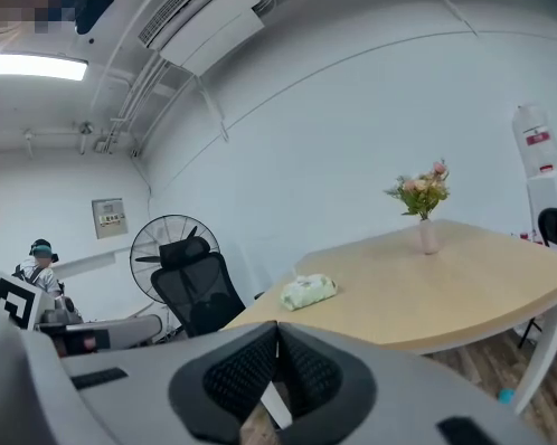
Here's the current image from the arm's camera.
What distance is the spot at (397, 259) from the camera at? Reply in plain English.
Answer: In this image, the depth of the spot at (397, 259) is roughly 55 cm.
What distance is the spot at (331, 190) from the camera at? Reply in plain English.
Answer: In this image, the depth of the spot at (331, 190) is roughly 119 cm.
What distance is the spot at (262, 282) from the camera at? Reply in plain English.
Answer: In this image, the depth of the spot at (262, 282) is roughly 155 cm.
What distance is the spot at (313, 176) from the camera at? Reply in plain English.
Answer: In this image, the depth of the spot at (313, 176) is roughly 125 cm.
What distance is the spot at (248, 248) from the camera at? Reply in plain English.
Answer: In this image, the depth of the spot at (248, 248) is roughly 158 cm.
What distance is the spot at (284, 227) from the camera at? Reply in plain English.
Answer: In this image, the depth of the spot at (284, 227) is roughly 139 cm.
